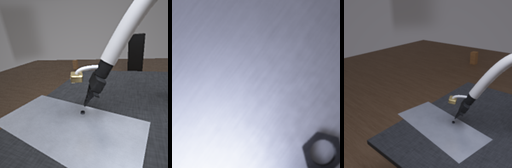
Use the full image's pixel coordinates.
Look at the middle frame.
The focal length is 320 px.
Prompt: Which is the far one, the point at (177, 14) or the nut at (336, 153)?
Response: The point at (177, 14)

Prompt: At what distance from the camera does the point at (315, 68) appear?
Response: ~14.7 centimeters

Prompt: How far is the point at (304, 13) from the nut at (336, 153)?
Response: ~6.6 centimeters

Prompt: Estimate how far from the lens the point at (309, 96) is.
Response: ~14.5 centimeters

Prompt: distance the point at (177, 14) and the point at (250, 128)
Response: ~6.2 centimeters

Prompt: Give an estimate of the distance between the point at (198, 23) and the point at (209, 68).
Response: ~2.2 centimeters

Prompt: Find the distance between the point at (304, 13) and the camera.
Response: ~15.1 centimeters

